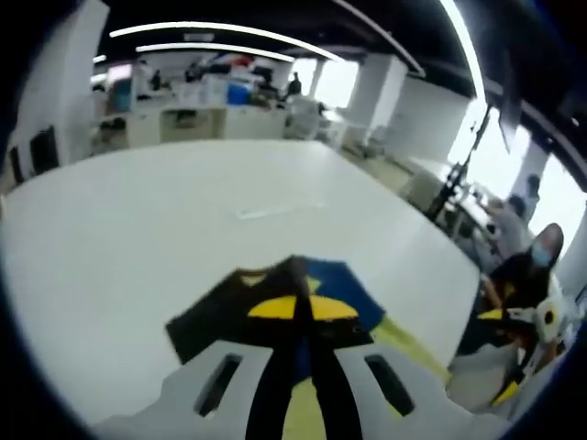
Prompt: How far does pixel (393, 124) lie from the point of view of this shot?
Response: Around 14 feet.

Prompt: What's farther from the viewpoint: pixel (276, 134) or pixel (226, 313)?
Response: Pixel (276, 134) is farther.

Prompt: So how far away from us is pixel (395, 123) in this picture?
Response: It's about 14 feet away.

Prompt: How far does the camera sit from pixel (185, 116)?
Response: Around 12 feet.

Prompt: Pixel (396, 110) and pixel (276, 134): distance?
Response: About 12 feet, straight-line.

Prompt: Calculate the distance from pixel (226, 313) to pixel (393, 124).
Response: That's roughly 18 feet.

Prompt: What's the range from the camera to pixel (177, 104)?
Response: The depth is 5 feet.

Prompt: how far is it pixel (185, 116) to pixel (395, 123)
Response: Around 17 feet, point to point.

